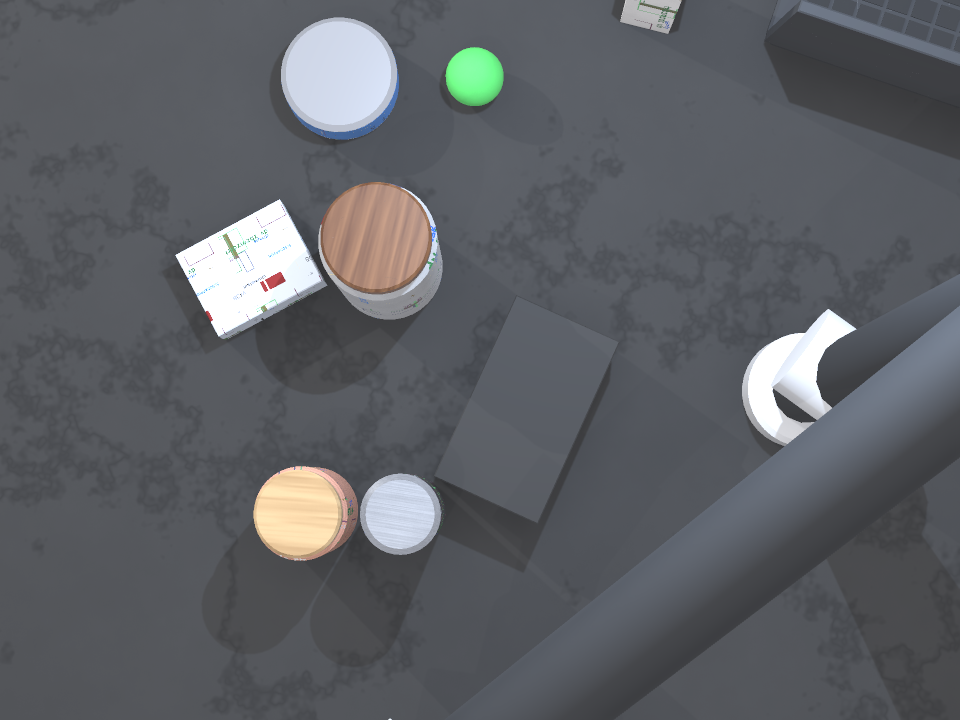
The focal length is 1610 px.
camera range to the surface at <808, 378>:
1008 mm
range to the ball at pixel <474, 76>:
1163 mm
real distance the ball at pixel <474, 76> to the box at pixel <526, 409>:
246 mm
the can at pixel <402, 513> depth:
1049 mm
the box at pixel <526, 409> observed depth:
1122 mm
the surface at <45, 134> camera depth:
1204 mm
